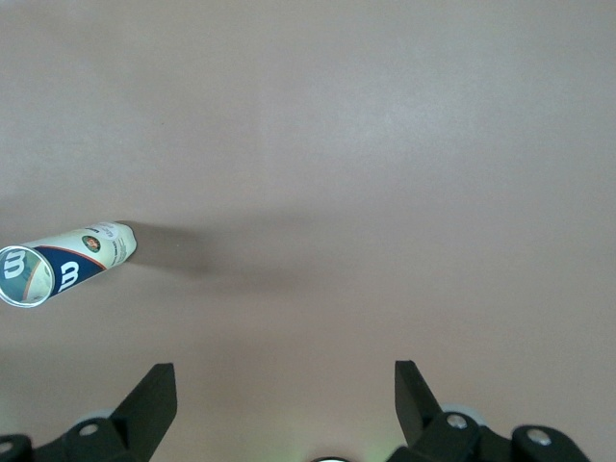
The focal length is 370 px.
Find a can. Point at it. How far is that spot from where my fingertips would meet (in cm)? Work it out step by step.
Where the fingertips would meet: at (285, 368), depth ~ 16.4 cm
Can: at (39, 269), depth ~ 46.8 cm
Ahead = object depth - fingertip depth = 46.8 - 16.4 = 30.4 cm
Right of the fingertips ~ -33.2 cm
Down from the fingertips ~ -1.3 cm
Total distance = sqrt(ahead**2 + right**2 + down**2) = sqrt(30.4**2 + (-33.2)**2 + (-1.3)**2) = 45.0 cm
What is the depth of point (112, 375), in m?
0.690
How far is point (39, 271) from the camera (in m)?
0.467
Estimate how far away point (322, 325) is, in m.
0.648
